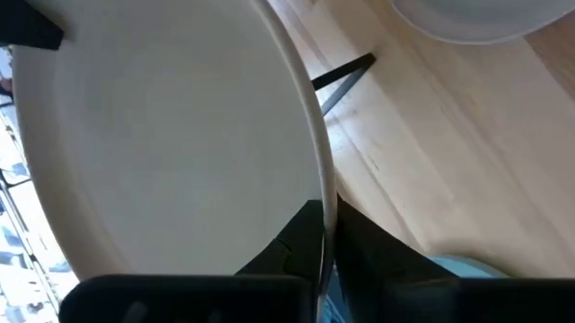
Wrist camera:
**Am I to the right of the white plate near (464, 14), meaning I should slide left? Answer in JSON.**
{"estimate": false}

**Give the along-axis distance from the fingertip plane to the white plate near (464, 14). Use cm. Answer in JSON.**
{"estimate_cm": 17.7}

